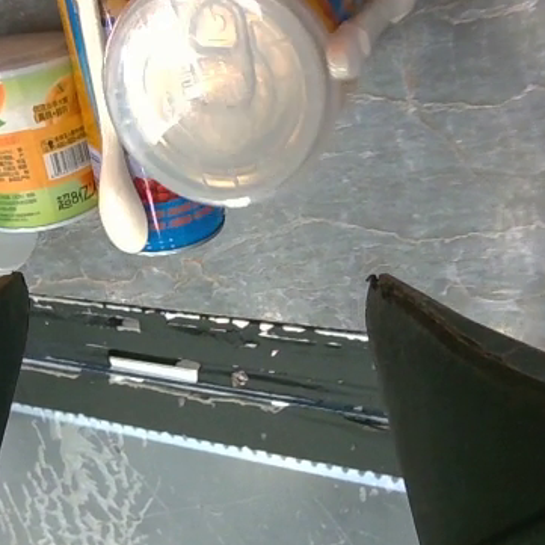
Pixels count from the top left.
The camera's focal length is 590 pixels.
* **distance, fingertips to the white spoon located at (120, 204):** 123 mm
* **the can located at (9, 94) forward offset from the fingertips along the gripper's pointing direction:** 138 mm
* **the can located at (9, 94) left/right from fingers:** 86 mm to the left
